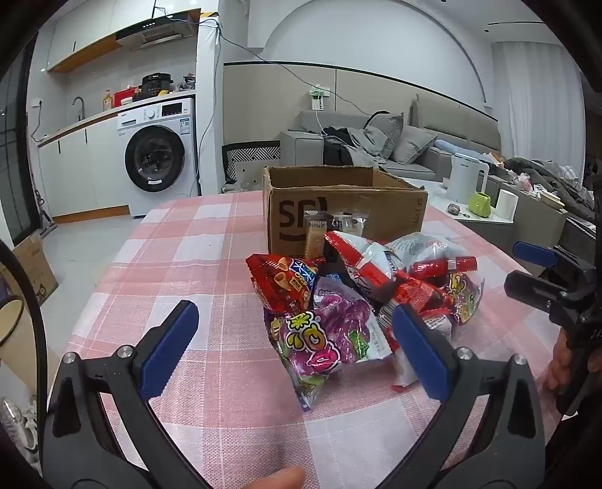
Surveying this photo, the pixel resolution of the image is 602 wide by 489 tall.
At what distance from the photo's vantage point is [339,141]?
1.569 meters

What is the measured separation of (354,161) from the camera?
4.762ft

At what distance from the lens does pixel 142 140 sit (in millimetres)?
1303

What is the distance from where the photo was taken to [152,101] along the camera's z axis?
1.220 metres

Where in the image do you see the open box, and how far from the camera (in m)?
(338, 210), 0.250 m

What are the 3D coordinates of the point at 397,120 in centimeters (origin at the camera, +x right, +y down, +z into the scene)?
(84.1, -93.9, 158.9)

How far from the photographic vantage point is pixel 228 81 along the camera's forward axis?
171.2 cm

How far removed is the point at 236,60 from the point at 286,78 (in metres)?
0.505

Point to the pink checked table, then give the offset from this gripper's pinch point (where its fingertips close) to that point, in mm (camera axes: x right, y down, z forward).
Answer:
(211, 240), offset (-134, -27, 230)

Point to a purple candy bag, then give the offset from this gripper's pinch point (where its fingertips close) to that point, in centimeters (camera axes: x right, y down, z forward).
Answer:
[331, 345], offset (2.8, 4.6, 2.5)

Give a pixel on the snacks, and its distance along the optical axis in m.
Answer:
(361,301), 0.179 m

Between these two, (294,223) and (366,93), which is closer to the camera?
(294,223)

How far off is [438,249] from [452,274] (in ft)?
0.100

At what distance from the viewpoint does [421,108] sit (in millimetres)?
1959

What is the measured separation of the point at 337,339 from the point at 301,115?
2101 mm

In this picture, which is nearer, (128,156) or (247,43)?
(128,156)

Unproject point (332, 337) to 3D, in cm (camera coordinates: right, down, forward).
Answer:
(2.9, 7.6, 16.1)

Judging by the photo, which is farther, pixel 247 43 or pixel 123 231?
pixel 247 43

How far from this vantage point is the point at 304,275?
0.699ft

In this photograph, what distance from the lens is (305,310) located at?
0.204 m

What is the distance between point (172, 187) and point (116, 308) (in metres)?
1.539
